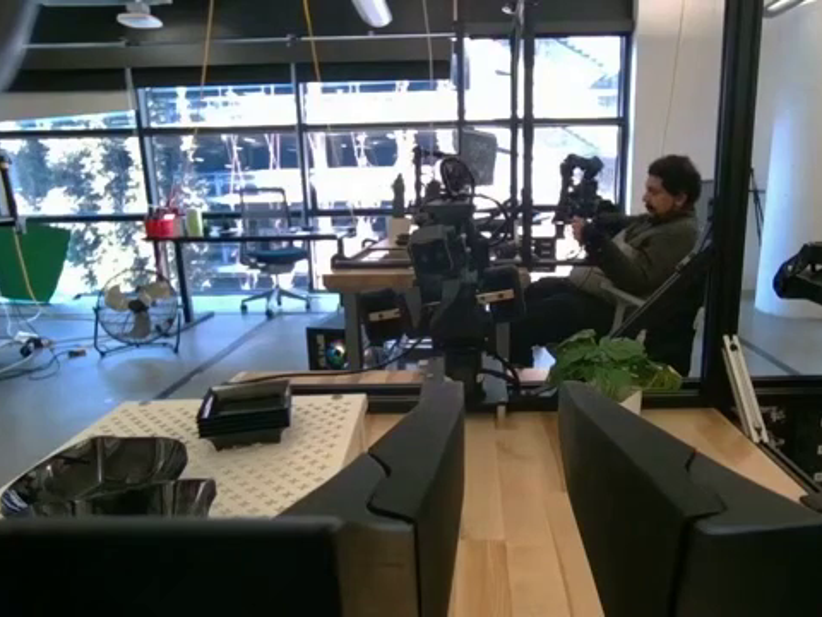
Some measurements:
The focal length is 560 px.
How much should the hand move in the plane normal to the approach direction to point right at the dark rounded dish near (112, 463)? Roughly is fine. left: 23 cm, down: 15 cm
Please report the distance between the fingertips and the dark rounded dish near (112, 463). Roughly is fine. 33 cm
